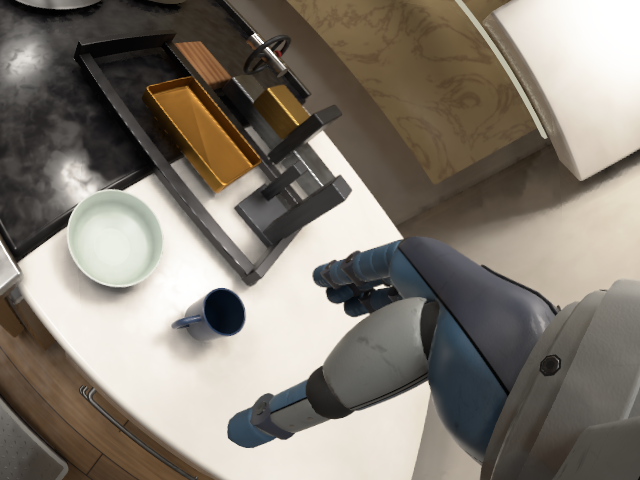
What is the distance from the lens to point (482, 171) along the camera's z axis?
90.72 inches

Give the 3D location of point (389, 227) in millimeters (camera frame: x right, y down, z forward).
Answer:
(270, -49, 1180)

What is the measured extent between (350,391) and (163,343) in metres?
0.449

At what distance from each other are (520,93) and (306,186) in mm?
1500

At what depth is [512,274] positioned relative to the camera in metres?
1.299

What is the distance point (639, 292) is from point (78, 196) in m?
0.606

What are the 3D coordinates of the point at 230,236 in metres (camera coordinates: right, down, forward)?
(-0.184, -0.007, 0.617)

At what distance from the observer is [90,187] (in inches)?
17.02

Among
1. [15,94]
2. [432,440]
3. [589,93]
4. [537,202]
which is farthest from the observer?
[537,202]

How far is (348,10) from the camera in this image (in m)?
1.627

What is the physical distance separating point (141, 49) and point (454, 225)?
6.951ft

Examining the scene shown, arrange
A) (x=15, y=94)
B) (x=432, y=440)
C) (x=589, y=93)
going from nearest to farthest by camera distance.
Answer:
(x=15, y=94) < (x=432, y=440) < (x=589, y=93)

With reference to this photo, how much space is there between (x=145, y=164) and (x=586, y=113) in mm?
1794

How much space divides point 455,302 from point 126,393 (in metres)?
0.469

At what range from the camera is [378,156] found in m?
2.597

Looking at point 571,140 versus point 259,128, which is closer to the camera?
point 259,128

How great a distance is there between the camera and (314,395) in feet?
0.282

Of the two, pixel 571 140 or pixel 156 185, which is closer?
pixel 156 185

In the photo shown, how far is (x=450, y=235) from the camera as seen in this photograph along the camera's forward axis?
2.033 m

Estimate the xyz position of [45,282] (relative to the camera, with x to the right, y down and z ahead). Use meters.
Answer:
(-0.397, 0.062, 0.319)

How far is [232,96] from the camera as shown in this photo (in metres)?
0.775

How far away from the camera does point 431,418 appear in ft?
3.245

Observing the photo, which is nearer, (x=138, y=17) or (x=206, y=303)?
(x=206, y=303)
